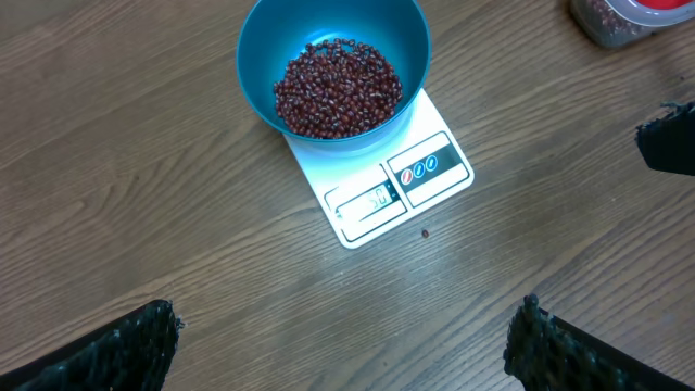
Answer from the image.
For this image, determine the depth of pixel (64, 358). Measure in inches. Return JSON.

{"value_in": 2.4}

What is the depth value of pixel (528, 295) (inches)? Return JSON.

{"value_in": 13.6}

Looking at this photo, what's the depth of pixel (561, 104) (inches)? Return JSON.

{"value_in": 15.0}

